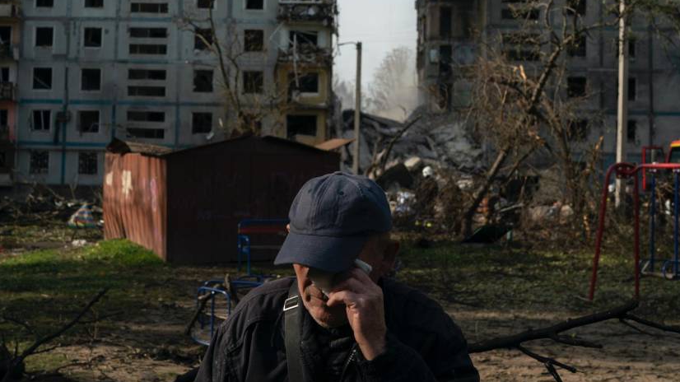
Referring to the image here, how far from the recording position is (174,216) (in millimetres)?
17617

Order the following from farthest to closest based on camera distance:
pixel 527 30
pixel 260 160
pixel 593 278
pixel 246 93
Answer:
pixel 246 93 > pixel 527 30 > pixel 260 160 > pixel 593 278

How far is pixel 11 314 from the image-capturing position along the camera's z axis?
10.7m

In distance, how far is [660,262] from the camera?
15.8 meters

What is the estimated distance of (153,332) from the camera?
10059 mm

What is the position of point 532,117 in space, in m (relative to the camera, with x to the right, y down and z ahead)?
(4.82, -1.86, 20.93)

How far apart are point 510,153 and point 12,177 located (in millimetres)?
31865

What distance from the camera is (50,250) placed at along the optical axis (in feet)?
65.9

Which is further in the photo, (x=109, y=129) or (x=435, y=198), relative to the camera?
(x=109, y=129)

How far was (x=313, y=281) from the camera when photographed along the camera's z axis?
76.4 inches

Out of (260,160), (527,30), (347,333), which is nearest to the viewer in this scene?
(347,333)

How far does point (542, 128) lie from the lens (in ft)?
103

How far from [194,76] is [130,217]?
26308 mm

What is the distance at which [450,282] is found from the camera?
591 inches

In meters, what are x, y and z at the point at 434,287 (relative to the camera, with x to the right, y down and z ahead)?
(1.62, 1.67, 14.40)

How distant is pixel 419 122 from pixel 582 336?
38846 millimetres

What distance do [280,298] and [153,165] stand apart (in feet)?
55.3

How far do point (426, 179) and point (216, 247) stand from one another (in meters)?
9.39

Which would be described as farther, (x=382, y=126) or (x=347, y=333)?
(x=382, y=126)

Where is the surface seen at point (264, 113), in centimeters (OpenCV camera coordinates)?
(-338, -349, 3679)

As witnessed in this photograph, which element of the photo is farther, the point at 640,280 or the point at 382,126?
the point at 382,126

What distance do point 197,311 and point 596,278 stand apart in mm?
8288

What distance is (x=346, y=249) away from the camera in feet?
6.27
